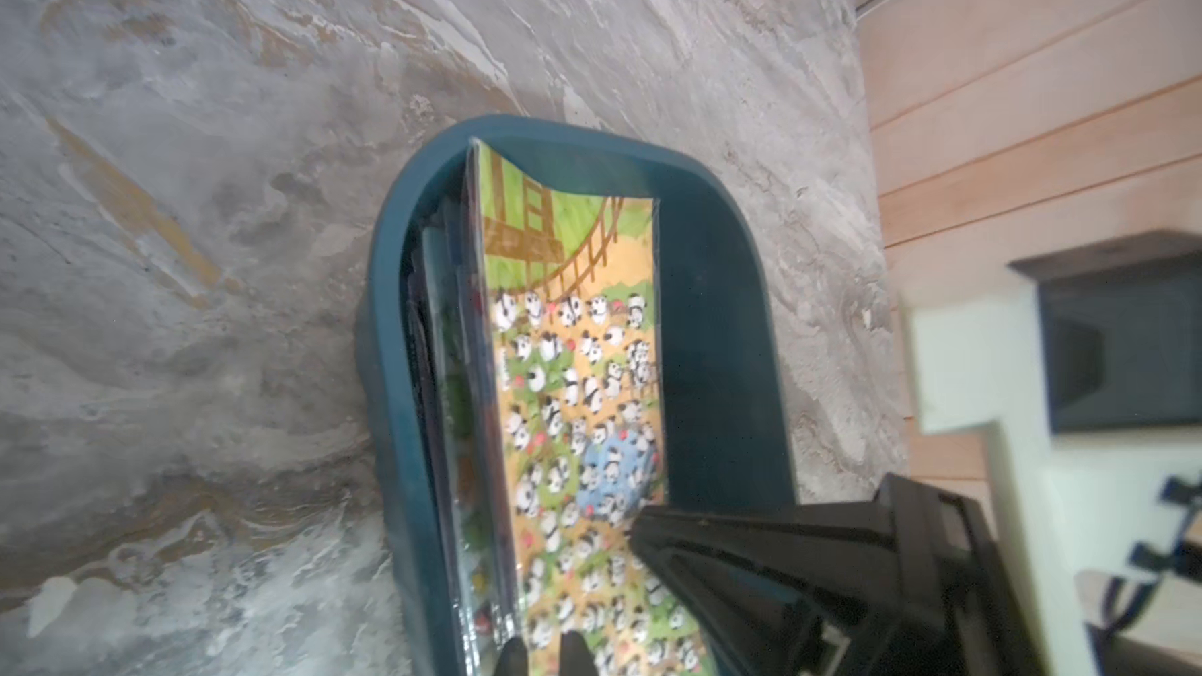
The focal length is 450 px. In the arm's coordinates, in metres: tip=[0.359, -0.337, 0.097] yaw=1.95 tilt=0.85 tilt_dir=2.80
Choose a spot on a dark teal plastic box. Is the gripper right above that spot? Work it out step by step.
Dark teal plastic box: at (724, 420)
Where the gripper would land: (409, 577)
Error right in the image ≈ 0.119 m
Error up in the image ≈ 0.054 m
Image right, in the arm's axes = (cos(yaw), sin(yaw)) = (cos(1.95), sin(1.95)) = (-0.370, 0.929)
Image up, in the arm's axes = (-sin(yaw), cos(yaw)) = (-0.929, -0.370)
Move = error right × image right + error up × image up = 0.119 × (-0.370, 0.929) + 0.054 × (-0.929, -0.370) = (-0.094, 0.091) m
Target = tip + move = (0.359, -0.337) + (-0.094, 0.091) = (0.265, -0.246) m
Distance to move = √((-0.094)² + 0.091²) = 0.131 m
Lined up (within 0.02 m)? 0.131 ≥ 0.02, so no
